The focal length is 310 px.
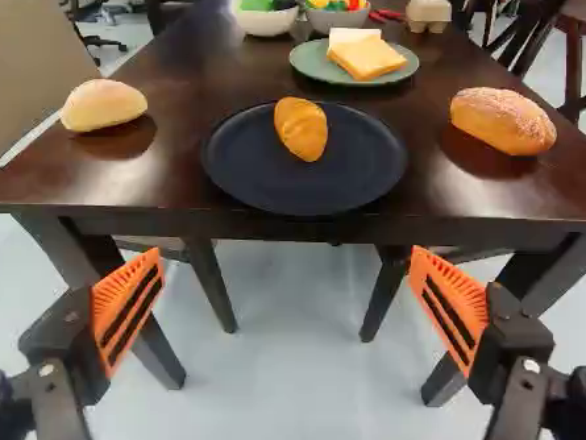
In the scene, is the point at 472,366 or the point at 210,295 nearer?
the point at 472,366

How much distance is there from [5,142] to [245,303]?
0.744 m

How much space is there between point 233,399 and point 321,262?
49.7 centimetres

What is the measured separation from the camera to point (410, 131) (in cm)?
45.2

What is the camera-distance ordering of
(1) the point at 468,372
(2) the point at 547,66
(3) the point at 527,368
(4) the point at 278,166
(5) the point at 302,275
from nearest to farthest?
(3) the point at 527,368, (1) the point at 468,372, (4) the point at 278,166, (5) the point at 302,275, (2) the point at 547,66

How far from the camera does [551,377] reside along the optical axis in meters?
0.116

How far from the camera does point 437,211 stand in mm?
339

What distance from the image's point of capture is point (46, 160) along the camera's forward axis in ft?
1.298

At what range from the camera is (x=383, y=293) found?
2.523ft

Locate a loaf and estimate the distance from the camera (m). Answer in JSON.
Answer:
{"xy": [503, 121], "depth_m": 0.392}

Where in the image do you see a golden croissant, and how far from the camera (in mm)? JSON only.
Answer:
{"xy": [302, 129], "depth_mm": 378}

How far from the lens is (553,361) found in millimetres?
890

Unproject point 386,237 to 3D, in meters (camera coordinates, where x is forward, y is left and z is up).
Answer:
(0.362, -0.105, -0.019)

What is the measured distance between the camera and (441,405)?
2.821ft

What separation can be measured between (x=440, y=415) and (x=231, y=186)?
0.853 m

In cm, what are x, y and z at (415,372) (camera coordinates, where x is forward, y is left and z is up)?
(91.3, -33.7, -41.8)

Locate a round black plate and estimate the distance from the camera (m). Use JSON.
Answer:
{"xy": [241, 166], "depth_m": 0.380}

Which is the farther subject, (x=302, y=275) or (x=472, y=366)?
(x=302, y=275)

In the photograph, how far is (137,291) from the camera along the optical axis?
0.153 m

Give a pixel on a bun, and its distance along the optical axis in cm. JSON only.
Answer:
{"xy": [103, 107], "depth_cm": 41.8}

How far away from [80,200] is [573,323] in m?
1.265

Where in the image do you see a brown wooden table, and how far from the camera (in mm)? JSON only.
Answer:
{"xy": [182, 77], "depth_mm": 582}
